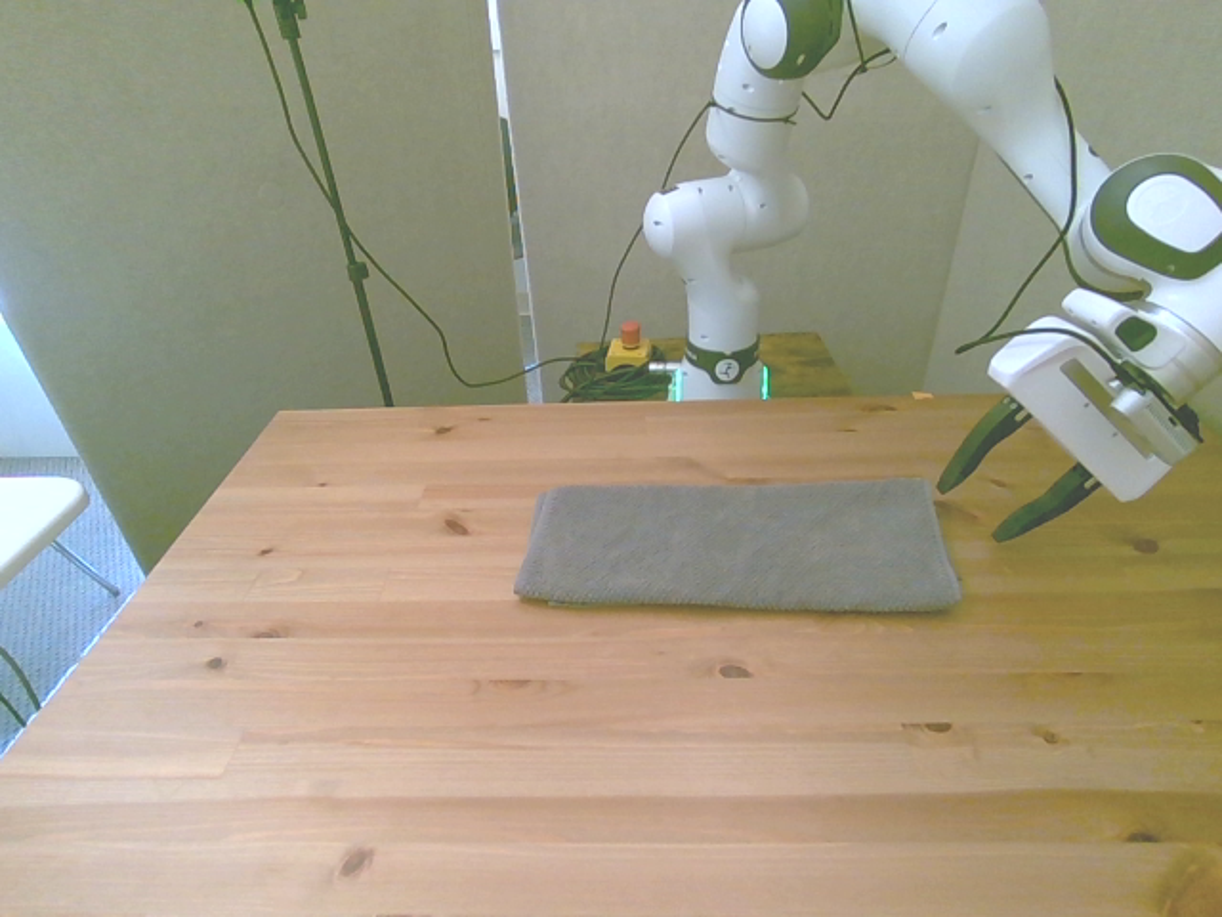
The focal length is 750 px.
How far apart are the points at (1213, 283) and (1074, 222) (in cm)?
17.2
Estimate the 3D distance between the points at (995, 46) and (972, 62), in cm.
2.0
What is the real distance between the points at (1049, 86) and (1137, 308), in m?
0.235
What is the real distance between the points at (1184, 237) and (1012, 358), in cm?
14.7
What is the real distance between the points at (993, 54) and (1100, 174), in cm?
16.6
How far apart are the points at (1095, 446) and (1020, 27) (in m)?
0.368
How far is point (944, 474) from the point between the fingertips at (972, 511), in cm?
5.0
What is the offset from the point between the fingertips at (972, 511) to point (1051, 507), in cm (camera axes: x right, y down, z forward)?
6.6, -0.4, -1.2
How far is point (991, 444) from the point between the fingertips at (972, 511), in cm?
7.6
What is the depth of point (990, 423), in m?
0.658
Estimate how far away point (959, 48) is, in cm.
66.3
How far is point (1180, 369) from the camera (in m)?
0.592
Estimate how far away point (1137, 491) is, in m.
0.671
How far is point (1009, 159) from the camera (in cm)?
74.4
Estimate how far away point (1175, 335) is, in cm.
58.9
